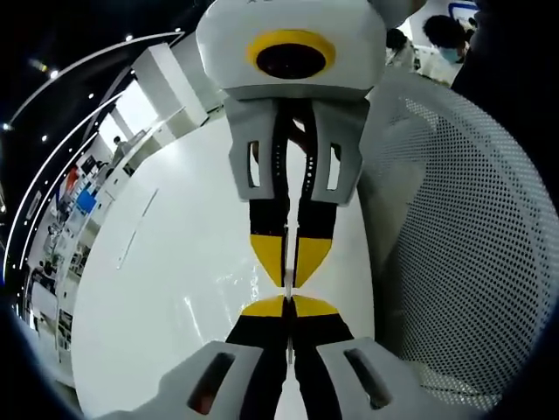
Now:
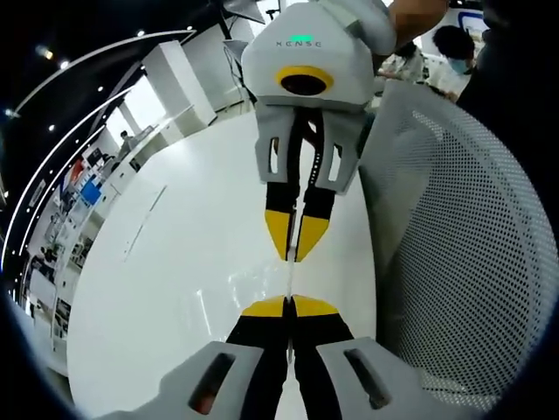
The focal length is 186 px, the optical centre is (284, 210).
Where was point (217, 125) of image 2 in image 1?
[208, 125]
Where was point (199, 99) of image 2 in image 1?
[190, 100]
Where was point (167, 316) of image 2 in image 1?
[164, 322]
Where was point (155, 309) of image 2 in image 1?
[152, 315]
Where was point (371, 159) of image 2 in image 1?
[364, 154]
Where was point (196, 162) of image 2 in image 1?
[187, 164]
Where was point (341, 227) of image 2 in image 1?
hidden
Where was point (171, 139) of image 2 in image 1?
[164, 142]
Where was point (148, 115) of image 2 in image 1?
[140, 120]
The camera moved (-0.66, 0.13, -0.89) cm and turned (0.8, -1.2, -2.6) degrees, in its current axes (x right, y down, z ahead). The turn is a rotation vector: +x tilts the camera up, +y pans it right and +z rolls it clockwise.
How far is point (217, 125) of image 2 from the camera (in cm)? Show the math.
Match in image 1: (208, 125)
Lens distortion: too large to triangulate
Depth ≈ 79.4 cm
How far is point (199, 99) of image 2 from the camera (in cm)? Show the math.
Match in image 1: (190, 100)
Lens distortion: too large to triangulate
Depth ≈ 369.5 cm
